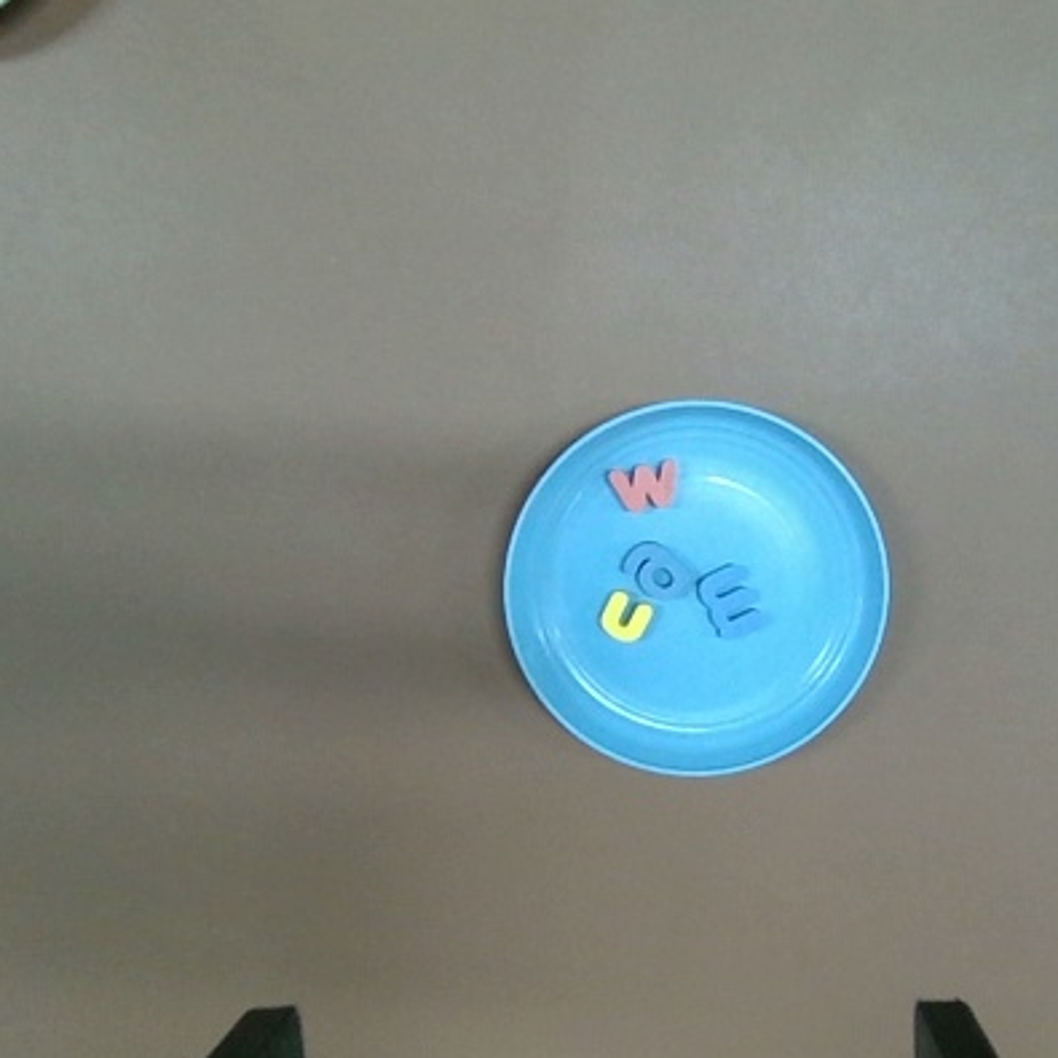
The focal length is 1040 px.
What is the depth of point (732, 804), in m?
0.590
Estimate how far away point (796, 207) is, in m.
0.506
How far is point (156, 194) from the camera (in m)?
0.502
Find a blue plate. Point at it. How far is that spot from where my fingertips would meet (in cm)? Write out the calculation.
Where the fingertips would meet: at (612, 1019), depth ≈ 16.4 cm
Blue plate: at (695, 582), depth ≈ 55.3 cm
Ahead = object depth − fingertip depth = 55.3 − 16.4 = 38.9 cm
Right of the fingertips ≈ 1.8 cm
Down from the fingertips ≈ -9.1 cm
Straight-line distance = √(ahead² + right² + down²) = √(38.9² + 1.8² + (-9.1)²) = 40.0 cm
